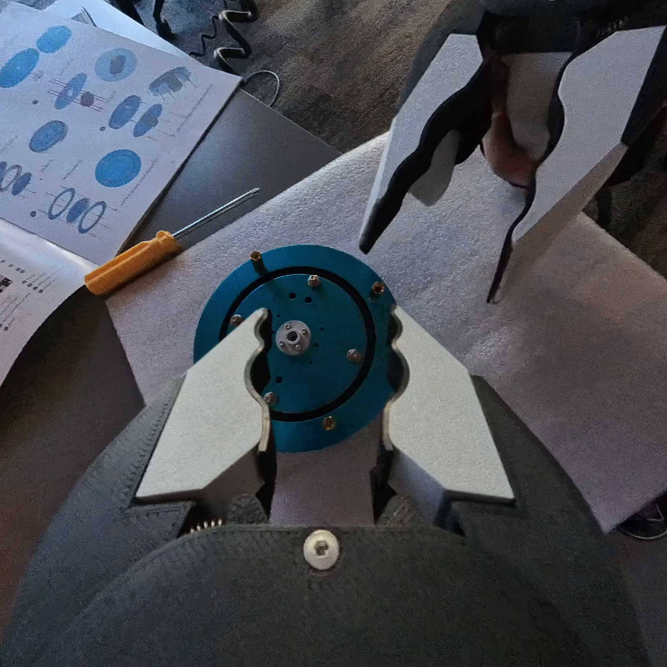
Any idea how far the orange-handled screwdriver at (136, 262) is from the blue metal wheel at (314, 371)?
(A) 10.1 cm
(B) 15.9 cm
B
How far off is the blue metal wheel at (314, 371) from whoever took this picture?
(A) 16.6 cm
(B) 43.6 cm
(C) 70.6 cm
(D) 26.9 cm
A
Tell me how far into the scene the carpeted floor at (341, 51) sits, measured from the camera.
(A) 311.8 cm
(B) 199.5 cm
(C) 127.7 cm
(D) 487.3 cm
C
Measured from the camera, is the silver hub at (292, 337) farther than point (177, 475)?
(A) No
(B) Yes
B
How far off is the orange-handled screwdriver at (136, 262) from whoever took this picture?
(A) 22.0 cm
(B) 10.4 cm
A
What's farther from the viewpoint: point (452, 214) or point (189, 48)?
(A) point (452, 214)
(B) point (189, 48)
B
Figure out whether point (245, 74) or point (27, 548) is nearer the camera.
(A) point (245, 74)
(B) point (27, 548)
B
